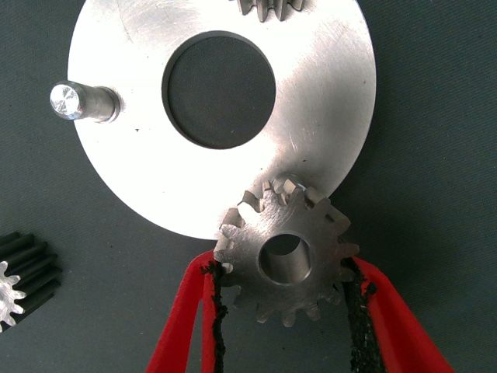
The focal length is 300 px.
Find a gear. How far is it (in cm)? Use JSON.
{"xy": [288, 259], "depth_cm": 9.8}
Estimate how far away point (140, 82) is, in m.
0.130
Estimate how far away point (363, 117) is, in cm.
12.9
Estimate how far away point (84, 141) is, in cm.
13.6
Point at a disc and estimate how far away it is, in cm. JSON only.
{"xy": [325, 101], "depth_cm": 12.9}
